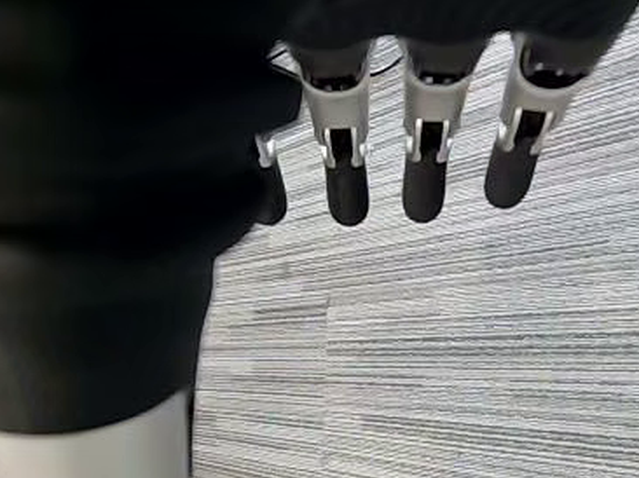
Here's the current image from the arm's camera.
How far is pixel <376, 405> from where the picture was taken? 73.7 cm
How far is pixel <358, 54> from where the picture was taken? 11.0 cm
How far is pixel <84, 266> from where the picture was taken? 5.3 cm
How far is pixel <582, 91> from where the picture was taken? 64.1 cm
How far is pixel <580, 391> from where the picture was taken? 57.2 cm
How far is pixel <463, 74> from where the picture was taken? 13.4 cm
